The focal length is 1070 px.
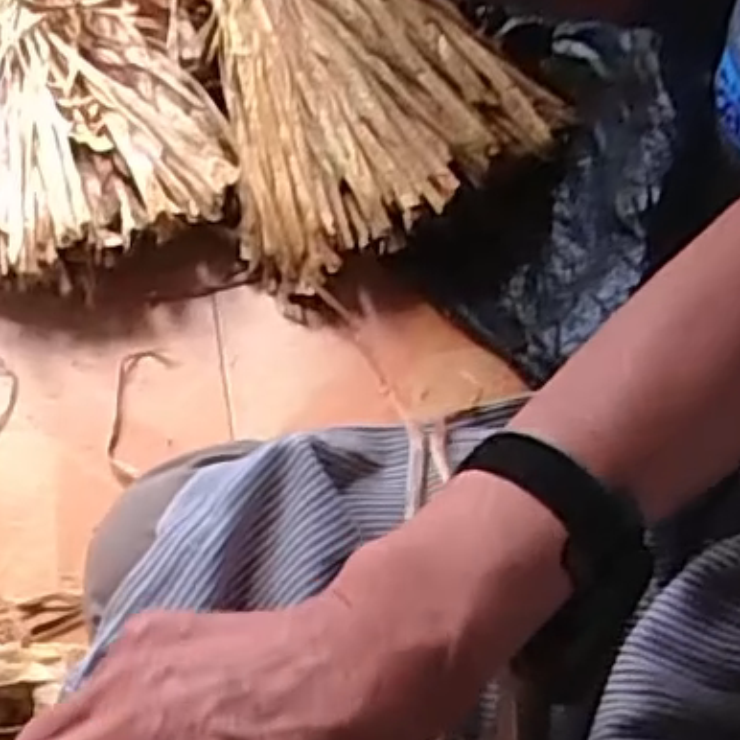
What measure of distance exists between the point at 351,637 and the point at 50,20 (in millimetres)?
1134

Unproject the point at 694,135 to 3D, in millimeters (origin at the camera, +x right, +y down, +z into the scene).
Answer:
(313, -227, 1082)

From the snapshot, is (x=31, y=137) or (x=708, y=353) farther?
(x=31, y=137)

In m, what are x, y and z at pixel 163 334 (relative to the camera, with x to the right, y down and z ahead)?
(-0.227, -0.039, 1.168)

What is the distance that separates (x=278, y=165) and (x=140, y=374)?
0.278m

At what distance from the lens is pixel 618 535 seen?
15.89 inches

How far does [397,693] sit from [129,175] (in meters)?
0.970

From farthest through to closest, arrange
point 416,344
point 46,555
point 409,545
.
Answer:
point 416,344
point 46,555
point 409,545

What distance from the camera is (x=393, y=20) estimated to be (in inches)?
48.48

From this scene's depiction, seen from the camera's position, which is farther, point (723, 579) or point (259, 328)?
point (259, 328)

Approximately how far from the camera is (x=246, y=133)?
1.212 meters

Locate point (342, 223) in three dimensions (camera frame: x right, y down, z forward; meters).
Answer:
(-0.031, -0.157, 1.157)

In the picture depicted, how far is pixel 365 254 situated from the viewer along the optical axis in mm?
1146

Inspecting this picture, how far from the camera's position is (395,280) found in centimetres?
115.1

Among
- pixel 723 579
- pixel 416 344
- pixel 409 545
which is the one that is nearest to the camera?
pixel 409 545

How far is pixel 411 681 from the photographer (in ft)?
1.158

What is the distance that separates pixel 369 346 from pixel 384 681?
0.805 metres

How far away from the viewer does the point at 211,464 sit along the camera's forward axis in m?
0.543

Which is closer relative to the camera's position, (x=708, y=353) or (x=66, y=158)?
(x=708, y=353)

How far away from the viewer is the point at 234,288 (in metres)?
1.197

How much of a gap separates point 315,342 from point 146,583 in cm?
70.0

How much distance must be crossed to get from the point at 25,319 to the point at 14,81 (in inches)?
11.72

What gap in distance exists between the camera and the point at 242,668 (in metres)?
0.350
